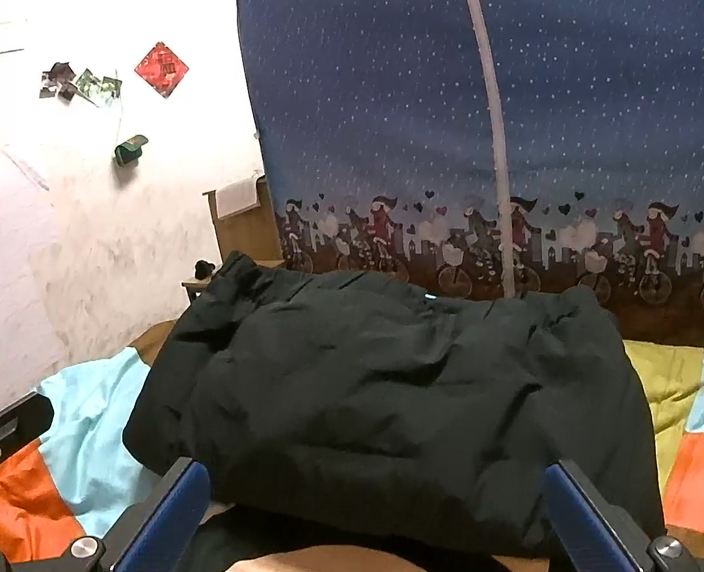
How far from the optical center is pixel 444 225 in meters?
1.022

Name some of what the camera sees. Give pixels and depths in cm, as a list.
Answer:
- jacket (395,403): 28.2 cm

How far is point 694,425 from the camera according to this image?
0.294 m

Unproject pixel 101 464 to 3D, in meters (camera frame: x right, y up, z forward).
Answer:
(-0.314, -0.204, 0.380)

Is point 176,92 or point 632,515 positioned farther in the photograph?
point 176,92

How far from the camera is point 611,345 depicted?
303 millimetres

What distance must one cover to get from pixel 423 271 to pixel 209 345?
0.785 m

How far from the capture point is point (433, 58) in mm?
894

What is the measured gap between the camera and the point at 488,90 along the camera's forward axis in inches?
33.70

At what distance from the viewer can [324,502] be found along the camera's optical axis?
0.880ft

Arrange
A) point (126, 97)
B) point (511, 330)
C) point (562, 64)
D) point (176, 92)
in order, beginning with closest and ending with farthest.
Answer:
point (511, 330)
point (562, 64)
point (126, 97)
point (176, 92)

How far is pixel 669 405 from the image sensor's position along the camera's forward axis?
1.072 ft

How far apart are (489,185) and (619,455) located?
2.661 feet

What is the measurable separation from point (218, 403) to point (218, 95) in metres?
2.604

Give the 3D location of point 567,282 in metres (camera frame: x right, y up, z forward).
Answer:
(0.541, 0.025, 0.903)

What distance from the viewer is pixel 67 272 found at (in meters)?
1.634

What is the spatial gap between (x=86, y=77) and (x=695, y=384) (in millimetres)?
2597

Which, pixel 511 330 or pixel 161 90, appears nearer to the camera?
pixel 511 330
